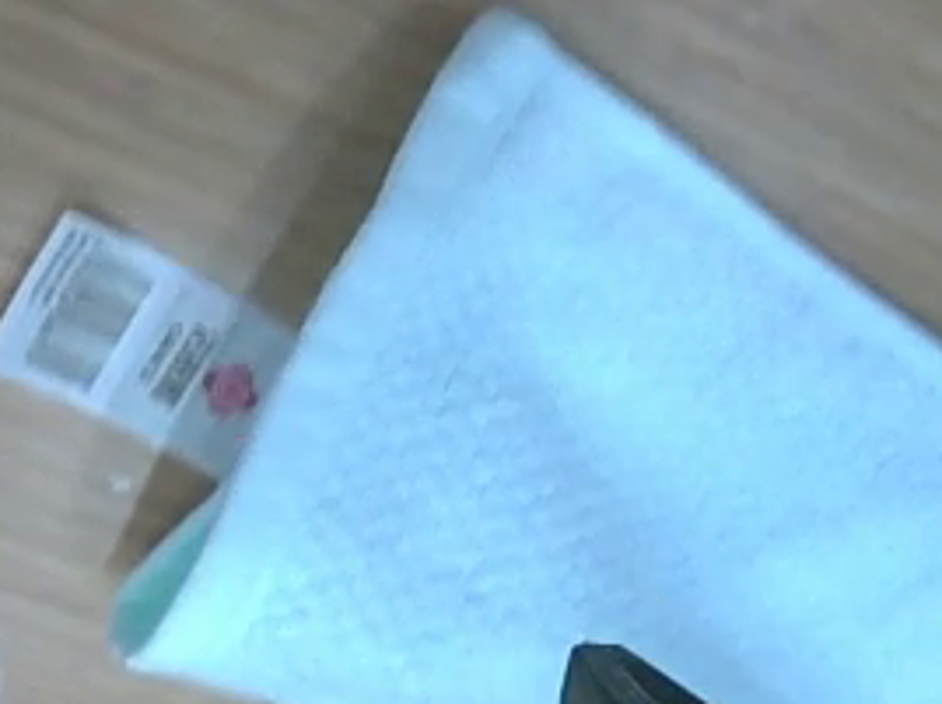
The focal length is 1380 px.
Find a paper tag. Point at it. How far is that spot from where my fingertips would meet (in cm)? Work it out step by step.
Where the fingertips would meet: pixel (291, 667), depth ≈ 14.9 cm
Paper tag: pixel (113, 330), depth ≈ 22.5 cm
Forward = object depth - fingertip depth = 22.5 - 14.9 = 7.6 cm
Right of the fingertips ≈ -3.1 cm
Down from the fingertips ≈ -4.6 cm
Distance = sqrt(forward^2 + right^2 + down^2) = sqrt(7.6^2 + (-3.1)^2 + (-4.6)^2) = 9.4 cm
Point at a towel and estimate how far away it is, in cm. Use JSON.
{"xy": [579, 404], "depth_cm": 24.0}
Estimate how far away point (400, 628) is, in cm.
25.0
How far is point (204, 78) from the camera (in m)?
0.208
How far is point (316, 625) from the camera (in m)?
0.244
